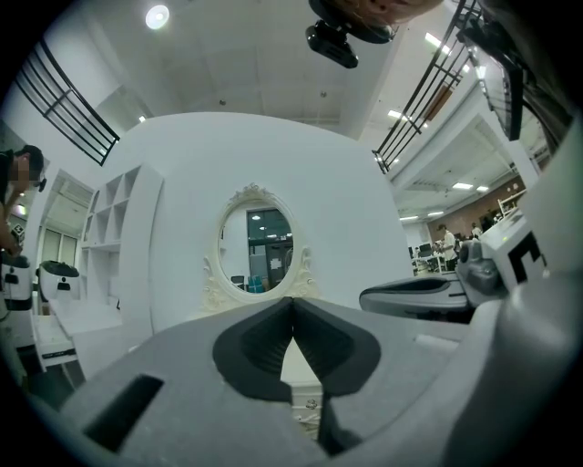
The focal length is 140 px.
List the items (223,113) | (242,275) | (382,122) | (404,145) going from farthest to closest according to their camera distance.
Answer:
1. (382,122)
2. (404,145)
3. (223,113)
4. (242,275)

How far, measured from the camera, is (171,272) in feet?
2.43

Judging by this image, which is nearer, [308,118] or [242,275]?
[242,275]

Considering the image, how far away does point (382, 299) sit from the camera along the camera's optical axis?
0.356 feet

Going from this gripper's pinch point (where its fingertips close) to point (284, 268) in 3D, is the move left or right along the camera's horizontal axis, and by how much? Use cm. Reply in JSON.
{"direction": "left", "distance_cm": 5.2}

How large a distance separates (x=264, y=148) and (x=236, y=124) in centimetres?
53.9

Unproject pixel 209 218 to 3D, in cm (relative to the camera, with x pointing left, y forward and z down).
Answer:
(56.2, 85.5, -8.9)

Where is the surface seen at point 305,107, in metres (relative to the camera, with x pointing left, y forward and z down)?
(-0.449, 3.677, -4.182)

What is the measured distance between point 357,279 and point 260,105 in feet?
17.50

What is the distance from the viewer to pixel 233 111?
138.49 inches

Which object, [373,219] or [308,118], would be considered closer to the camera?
[373,219]

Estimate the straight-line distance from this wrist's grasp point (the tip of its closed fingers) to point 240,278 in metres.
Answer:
0.76

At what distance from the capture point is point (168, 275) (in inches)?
28.86

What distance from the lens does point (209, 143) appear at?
41.87 inches

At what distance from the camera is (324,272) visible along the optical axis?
0.77 m

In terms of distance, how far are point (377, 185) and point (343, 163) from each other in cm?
32.7

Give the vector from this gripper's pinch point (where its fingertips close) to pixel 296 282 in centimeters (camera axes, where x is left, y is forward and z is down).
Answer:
(-1.5, 61.4, 22.5)

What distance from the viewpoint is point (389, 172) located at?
2872 millimetres

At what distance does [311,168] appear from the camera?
986mm

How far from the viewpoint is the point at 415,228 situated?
189.45 inches

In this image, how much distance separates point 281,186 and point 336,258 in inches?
23.82

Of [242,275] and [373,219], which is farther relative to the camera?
[373,219]

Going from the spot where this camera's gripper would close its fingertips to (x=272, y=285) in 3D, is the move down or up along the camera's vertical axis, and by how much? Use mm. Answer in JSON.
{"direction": "down", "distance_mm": 260}

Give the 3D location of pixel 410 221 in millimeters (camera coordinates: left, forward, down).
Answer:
(-5144, 4899, -446)

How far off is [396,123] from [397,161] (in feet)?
3.30

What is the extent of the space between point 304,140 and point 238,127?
0.69m

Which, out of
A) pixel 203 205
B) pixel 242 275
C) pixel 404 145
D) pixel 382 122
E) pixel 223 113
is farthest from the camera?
pixel 382 122
